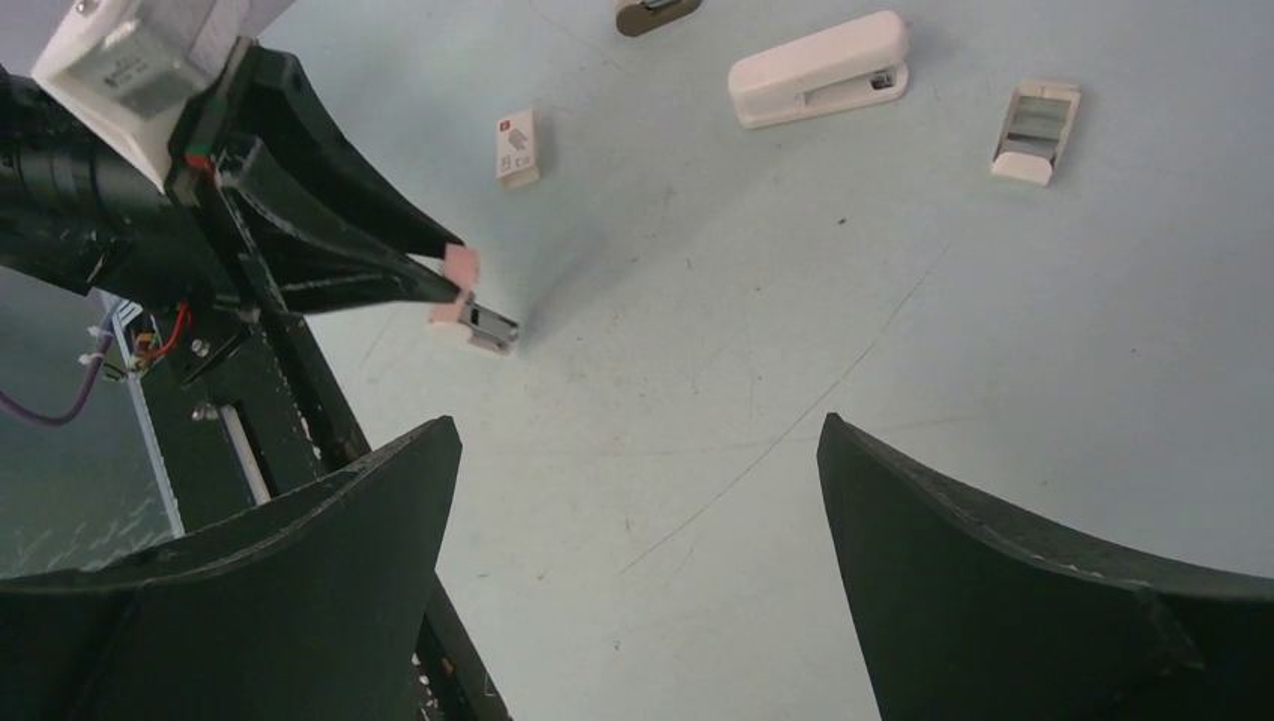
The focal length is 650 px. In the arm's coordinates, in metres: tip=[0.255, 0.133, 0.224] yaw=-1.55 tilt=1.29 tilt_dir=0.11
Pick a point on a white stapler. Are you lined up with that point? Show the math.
White stapler: pixel (819, 71)
Where the gripper would land if it went straight down: (767, 538)
Gap right in the picture ≈ 0.058 m
Gap up in the picture ≈ 0.260 m
Picture right, in the arm's axes = (cos(yaw), sin(yaw)) = (cos(-1.55), sin(-1.55)) = (0.021, -1.000)
Picture up, in the arm's axes = (-sin(yaw), cos(yaw)) = (1.000, 0.021)
Move = gap right * picture right + gap up * picture up = 0.058 * (0.021, -1.000) + 0.260 * (1.000, 0.021) = (0.261, -0.053) m
New position = tip + move = (0.255, 0.133) + (0.261, -0.053) = (0.516, 0.080) m
Length of the move = sqrt(0.261^2 + (-0.053)^2) = 0.266 m
Lined up (within 0.02 m)? 0.266 >= 0.02, so no
